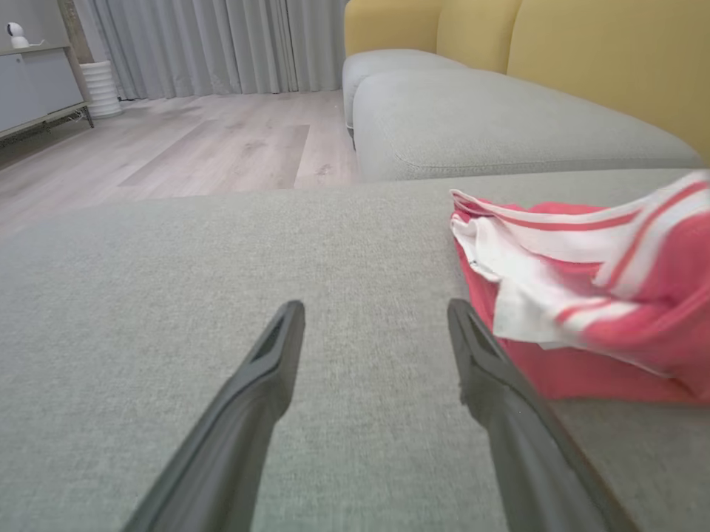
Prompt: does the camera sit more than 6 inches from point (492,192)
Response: Yes

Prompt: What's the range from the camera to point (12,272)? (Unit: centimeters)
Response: Its depth is about 27.4 centimeters.

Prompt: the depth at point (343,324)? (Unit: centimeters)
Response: It's roughly 19.1 centimeters from the lens.

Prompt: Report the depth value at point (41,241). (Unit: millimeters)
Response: Roughly 318 millimeters from the viewpoint.

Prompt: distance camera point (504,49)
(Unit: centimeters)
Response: I'd say 145.5 centimeters.

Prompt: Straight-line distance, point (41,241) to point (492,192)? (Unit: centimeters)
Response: Around 39.9 centimeters.

